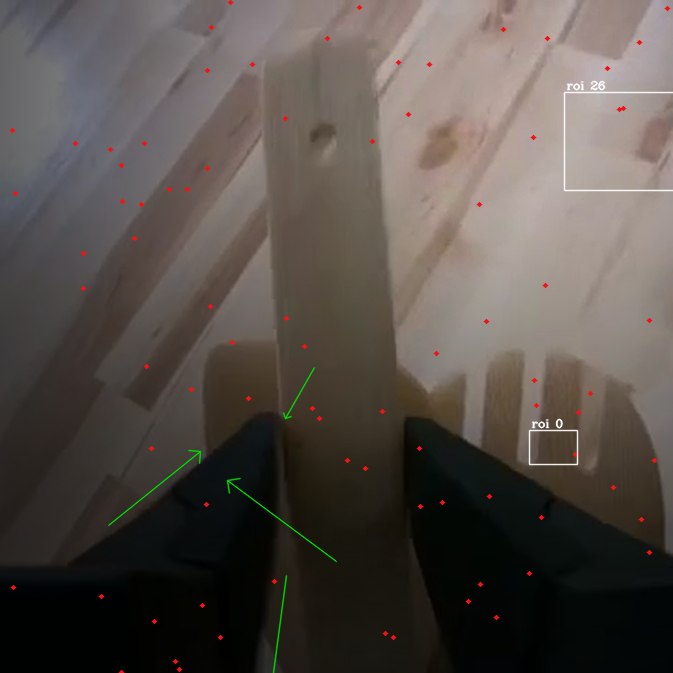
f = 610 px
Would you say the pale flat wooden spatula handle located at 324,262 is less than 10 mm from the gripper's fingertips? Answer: No
